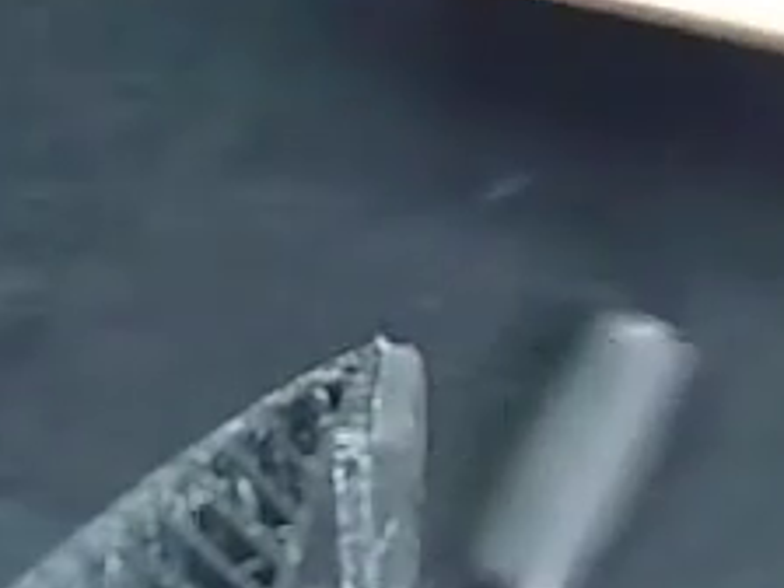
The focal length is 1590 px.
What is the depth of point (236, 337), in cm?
21.5
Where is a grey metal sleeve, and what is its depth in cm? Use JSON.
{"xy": [593, 446], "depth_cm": 20.3}
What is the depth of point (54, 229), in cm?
21.7
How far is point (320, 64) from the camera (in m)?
0.22
